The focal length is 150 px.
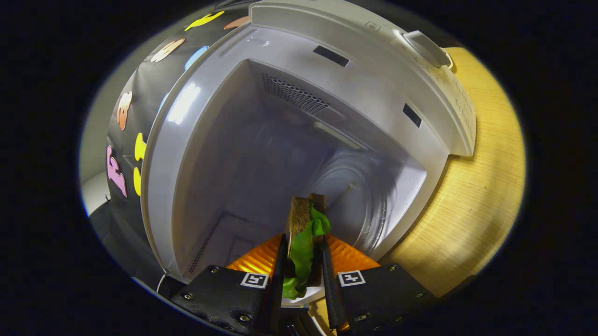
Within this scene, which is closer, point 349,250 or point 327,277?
point 327,277

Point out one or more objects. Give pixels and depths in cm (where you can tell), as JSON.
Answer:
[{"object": "round glass turntable", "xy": [359, 196]}, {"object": "vent grille", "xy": [294, 95]}, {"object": "white microwave", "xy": [387, 70]}, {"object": "round knob", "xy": [427, 47]}, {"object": "sandwich", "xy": [304, 224], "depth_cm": 11.6}, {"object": "light wooden tabletop", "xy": [481, 186]}]

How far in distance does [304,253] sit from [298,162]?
24.0 centimetres

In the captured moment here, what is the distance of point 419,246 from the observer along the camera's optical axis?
0.341 ft

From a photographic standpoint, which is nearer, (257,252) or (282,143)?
(257,252)

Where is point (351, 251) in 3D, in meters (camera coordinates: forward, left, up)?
(0.095, -0.035, -0.065)

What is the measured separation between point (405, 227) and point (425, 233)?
29 mm

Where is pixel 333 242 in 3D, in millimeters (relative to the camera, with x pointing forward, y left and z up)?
(112, -25, -64)

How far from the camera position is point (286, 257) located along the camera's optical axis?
0.098 meters

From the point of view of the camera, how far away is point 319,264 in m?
0.099

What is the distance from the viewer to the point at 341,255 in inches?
3.59

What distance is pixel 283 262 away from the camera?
0.292 ft

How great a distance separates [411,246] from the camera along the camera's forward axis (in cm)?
11.3

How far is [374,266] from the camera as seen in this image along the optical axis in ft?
0.237

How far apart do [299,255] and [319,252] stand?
0.059 feet

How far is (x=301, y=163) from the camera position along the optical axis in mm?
320

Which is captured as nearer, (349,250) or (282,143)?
(349,250)

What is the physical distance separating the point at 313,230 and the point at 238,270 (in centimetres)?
6.9
